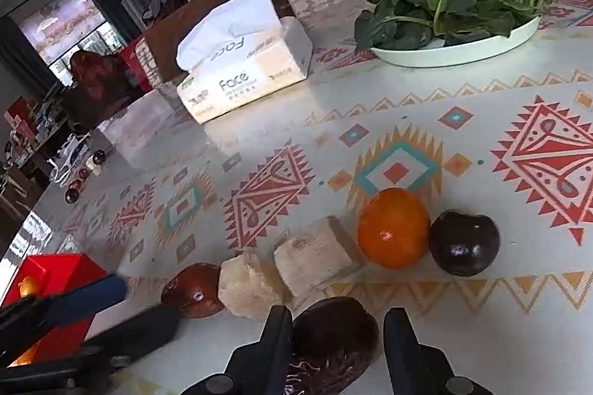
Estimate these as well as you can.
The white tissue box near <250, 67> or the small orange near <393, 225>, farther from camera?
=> white tissue box
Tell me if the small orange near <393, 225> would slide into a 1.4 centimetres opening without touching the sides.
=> No.
